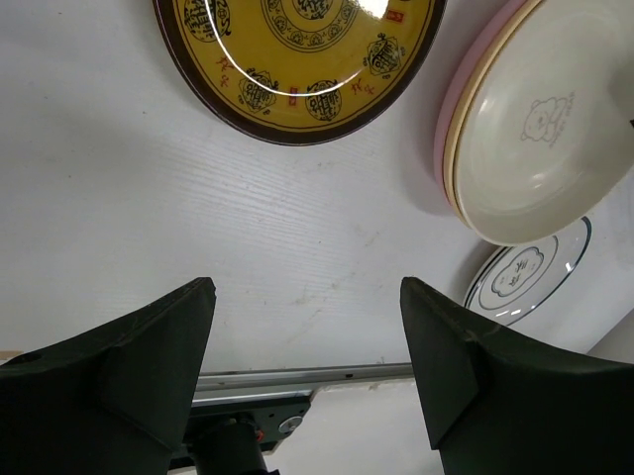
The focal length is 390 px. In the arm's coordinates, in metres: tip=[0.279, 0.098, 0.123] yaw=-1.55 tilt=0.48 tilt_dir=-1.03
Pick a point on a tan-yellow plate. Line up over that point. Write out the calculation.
Tan-yellow plate: pixel (293, 71)
Spot straight below the gripper: (231, 165)
Gap right in the picture ≈ 0.040 m
Gap up in the picture ≈ 0.051 m
Picture right, in the arm's axes = (cos(yaw), sin(yaw)) = (cos(-1.55), sin(-1.55)) = (0.021, -1.000)
Picture up, in the arm's axes = (-sin(yaw), cos(yaw)) = (1.000, 0.021)
Move = gap right * picture right + gap up * picture up = 0.040 * (0.021, -1.000) + 0.051 * (1.000, 0.021) = (0.052, -0.039) m
Goal = tip + move = (0.279, 0.098) + (0.052, -0.039) = (0.331, 0.059) m
Length of the move = sqrt(0.052^2 + (-0.039)^2) = 0.065 m
Lined up before the move (within 0.02 m)? 0.065 >= 0.02, so no
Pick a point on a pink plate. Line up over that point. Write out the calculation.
Pink plate: pixel (470, 61)
Spot straight below the gripper: (231, 165)
Gap right in the picture ≈ 0.150 m
Gap up in the picture ≈ 0.048 m
Picture right, in the arm's axes = (cos(yaw), sin(yaw)) = (cos(-1.55), sin(-1.55)) = (0.021, -1.000)
Picture up, in the arm's axes = (-sin(yaw), cos(yaw)) = (1.000, 0.021)
Move = gap right * picture right + gap up * picture up = 0.150 * (0.021, -1.000) + 0.048 * (1.000, 0.021) = (0.051, -0.149) m
Goal = tip + move = (0.279, 0.098) + (0.051, -0.149) = (0.330, -0.051) m
Length of the move = sqrt(0.051^2 + (-0.149)^2) = 0.157 m
Lined up before the move (within 0.02 m)? 0.157 >= 0.02, so no
